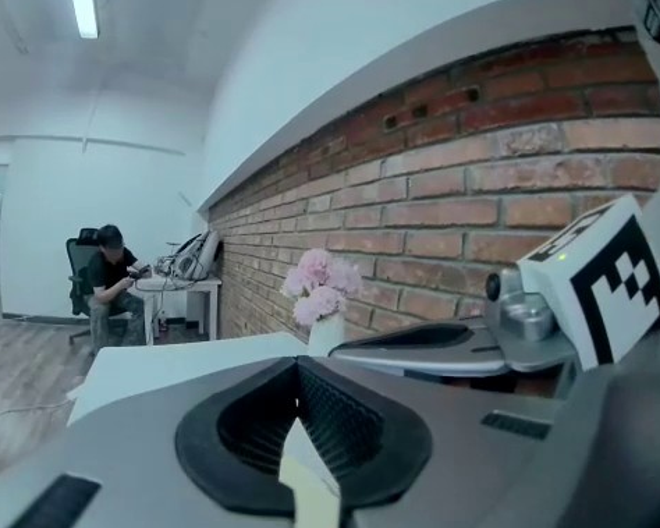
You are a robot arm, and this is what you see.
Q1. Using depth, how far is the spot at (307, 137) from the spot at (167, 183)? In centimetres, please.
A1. 229.0 cm

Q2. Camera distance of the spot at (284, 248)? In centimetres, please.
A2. 81.8 cm

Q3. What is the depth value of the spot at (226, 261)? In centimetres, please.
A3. 150.2 cm

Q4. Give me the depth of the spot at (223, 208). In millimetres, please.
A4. 1686 mm

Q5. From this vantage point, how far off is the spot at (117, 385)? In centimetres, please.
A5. 26.4 cm

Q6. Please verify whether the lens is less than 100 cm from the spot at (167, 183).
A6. no

